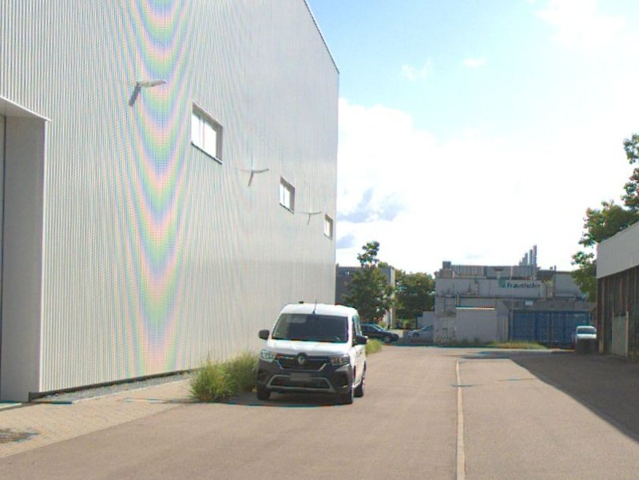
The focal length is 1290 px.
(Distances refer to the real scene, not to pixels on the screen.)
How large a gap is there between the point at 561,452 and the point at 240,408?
7943mm

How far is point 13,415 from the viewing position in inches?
749

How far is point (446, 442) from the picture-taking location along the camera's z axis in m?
17.5

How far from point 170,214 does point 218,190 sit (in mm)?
5860

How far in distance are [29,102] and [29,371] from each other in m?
4.12

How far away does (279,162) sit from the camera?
48.8m

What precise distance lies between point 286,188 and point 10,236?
30496mm

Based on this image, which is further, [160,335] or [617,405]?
[160,335]

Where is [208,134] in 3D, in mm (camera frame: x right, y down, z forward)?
(-2975, -2721, 36112)

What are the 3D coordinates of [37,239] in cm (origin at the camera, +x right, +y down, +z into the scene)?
(-454, 2, 2172)

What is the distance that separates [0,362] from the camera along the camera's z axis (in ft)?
70.7

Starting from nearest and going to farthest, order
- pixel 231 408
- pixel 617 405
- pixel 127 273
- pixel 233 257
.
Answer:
pixel 231 408
pixel 617 405
pixel 127 273
pixel 233 257

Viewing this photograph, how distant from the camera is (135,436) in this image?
16.7 metres

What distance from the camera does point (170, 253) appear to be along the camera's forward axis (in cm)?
3083

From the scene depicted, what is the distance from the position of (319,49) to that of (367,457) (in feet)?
156

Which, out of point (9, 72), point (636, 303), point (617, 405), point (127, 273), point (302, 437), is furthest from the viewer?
point (636, 303)

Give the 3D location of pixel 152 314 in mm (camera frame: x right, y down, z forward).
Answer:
(-3649, 1570, 28970)

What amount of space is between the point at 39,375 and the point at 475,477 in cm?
1014

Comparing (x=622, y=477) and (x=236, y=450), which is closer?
(x=622, y=477)

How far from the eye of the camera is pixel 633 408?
23.1m

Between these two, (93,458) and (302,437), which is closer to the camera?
(93,458)

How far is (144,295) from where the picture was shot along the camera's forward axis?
1110 inches

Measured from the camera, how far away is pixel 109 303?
84.0ft
